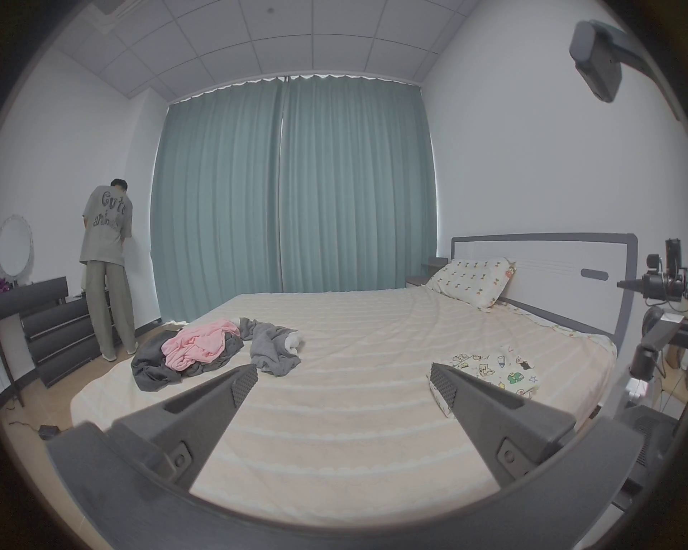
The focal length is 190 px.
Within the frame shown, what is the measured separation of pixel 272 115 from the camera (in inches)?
60.33

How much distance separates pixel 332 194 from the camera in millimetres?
1747

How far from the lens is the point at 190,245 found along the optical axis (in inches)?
65.24

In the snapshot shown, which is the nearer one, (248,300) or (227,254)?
(248,300)

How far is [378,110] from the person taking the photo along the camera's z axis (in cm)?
164.3

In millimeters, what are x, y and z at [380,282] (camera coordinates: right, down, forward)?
(393, 81, 1918)

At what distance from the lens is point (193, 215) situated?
5.294 ft

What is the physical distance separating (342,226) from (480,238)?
123.5 cm

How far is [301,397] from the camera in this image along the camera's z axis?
411 millimetres

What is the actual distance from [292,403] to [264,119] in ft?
7.86

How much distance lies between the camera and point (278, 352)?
1.851 ft

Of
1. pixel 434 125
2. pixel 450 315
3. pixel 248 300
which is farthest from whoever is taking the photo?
pixel 434 125

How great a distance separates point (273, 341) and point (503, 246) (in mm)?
1449

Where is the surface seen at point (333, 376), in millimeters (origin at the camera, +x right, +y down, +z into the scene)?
(-28, 294, 498)

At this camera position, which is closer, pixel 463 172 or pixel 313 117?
pixel 463 172

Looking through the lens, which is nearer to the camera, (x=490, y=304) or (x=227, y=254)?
(x=490, y=304)

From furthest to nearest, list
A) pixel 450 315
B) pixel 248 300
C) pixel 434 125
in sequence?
pixel 434 125, pixel 248 300, pixel 450 315

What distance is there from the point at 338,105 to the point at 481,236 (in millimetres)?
1973

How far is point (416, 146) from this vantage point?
5.715 feet

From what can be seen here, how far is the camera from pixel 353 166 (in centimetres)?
172.2

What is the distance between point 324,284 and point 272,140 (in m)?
1.60

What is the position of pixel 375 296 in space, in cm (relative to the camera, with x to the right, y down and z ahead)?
(24.5, 16.3, 137.9)

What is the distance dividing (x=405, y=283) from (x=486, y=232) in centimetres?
99.2
